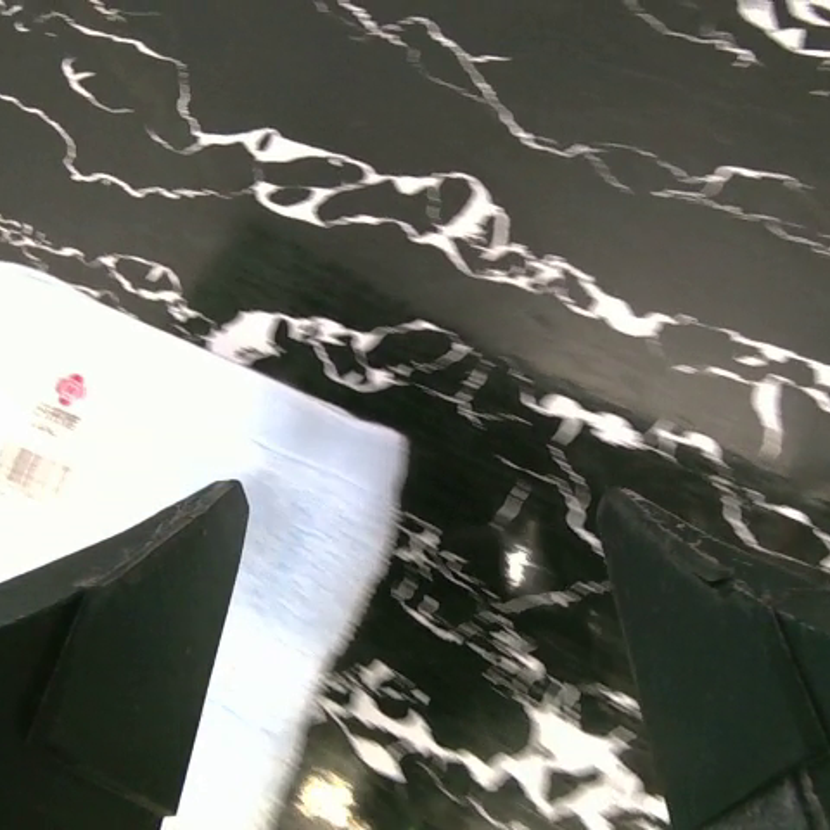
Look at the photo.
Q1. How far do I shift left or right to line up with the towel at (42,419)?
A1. Left 11.4cm

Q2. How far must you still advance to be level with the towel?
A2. 4.7cm

